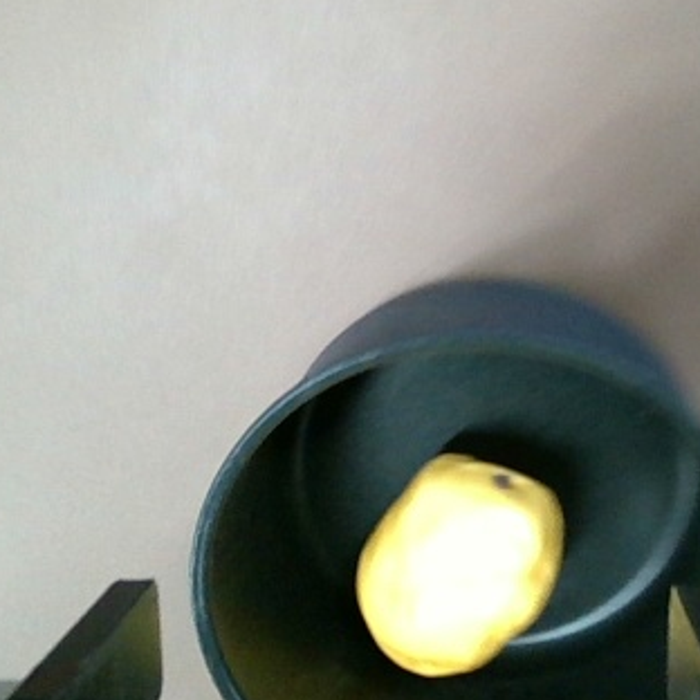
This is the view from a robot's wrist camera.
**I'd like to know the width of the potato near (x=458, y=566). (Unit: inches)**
2.4 in

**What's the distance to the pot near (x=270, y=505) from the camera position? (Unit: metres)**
0.307 m

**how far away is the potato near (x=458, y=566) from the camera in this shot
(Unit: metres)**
0.274 m

